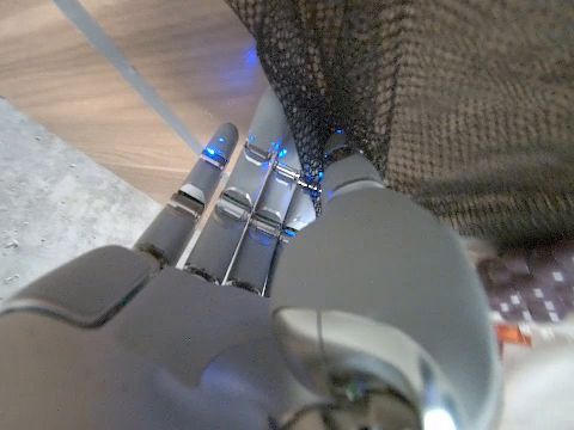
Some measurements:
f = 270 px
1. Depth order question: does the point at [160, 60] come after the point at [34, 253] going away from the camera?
nope
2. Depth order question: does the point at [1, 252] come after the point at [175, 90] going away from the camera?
yep
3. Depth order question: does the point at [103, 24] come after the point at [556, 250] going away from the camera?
nope
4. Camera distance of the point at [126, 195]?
It's 16.3in away.
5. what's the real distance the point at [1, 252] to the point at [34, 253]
Roughly 1.3in in a straight line.
